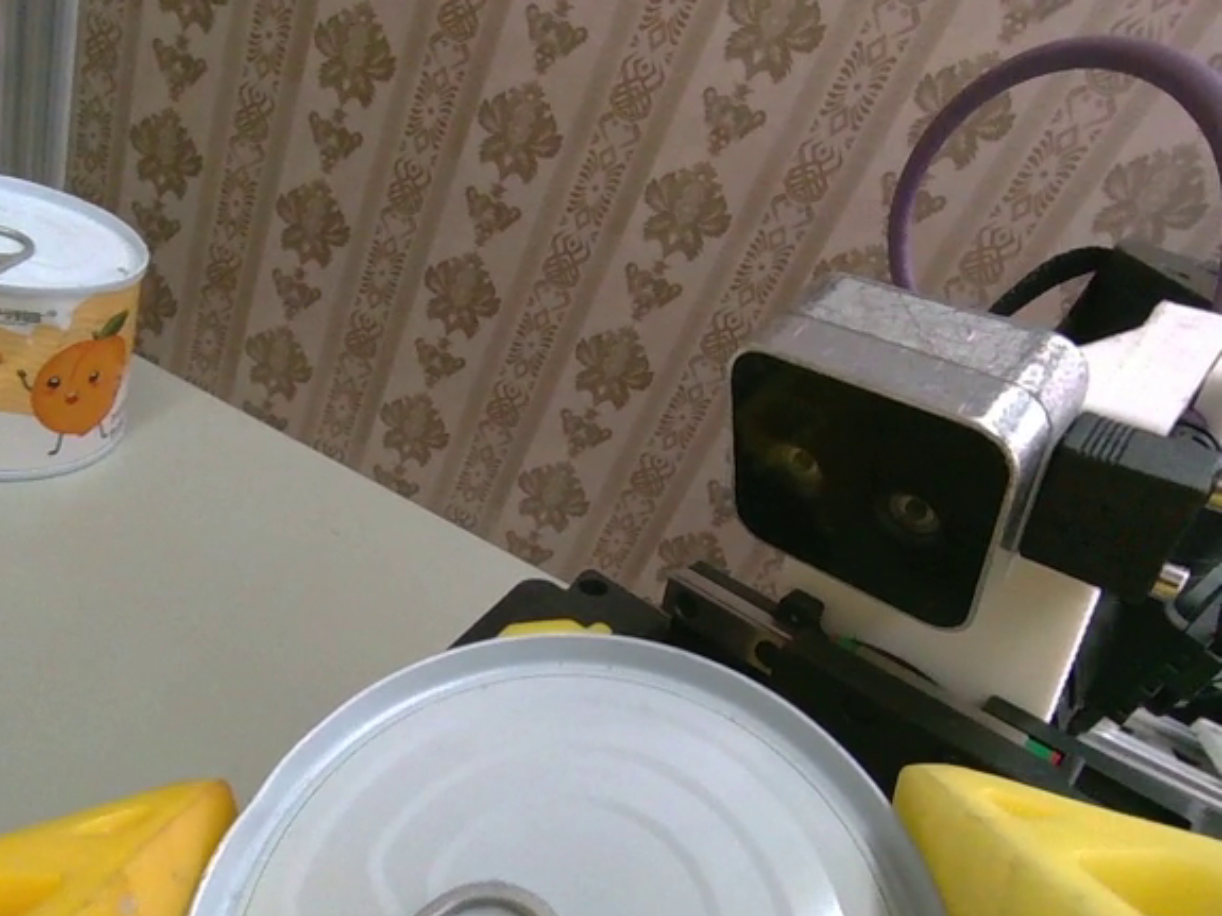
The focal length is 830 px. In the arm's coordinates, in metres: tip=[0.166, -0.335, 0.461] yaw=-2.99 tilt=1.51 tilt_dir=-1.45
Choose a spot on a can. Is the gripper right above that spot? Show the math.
Can: at (1, 281)
Where the gripper would land: (565, 814)
Error right in the image ≈ -0.141 m
Error up in the image ≈ 0.145 m
Image right, in the arm's axes = (cos(yaw), sin(yaw)) = (cos(-2.99), sin(-2.99)) = (-0.989, -0.151)
Image up, in the arm's axes = (-sin(yaw), cos(yaw)) = (0.151, -0.989)
Move = error right × image right + error up × image up = -0.141 × (-0.989, -0.151) + 0.145 × (0.151, -0.989) = (0.161, -0.122) m
New position = tip + move = (0.166, -0.335) + (0.161, -0.122) = (0.327, -0.457) m
Length of the move = √(0.161² + (-0.122)²) = 0.202 m
Lined up (within 0.02 m)? 0.202 ≥ 0.02, so no
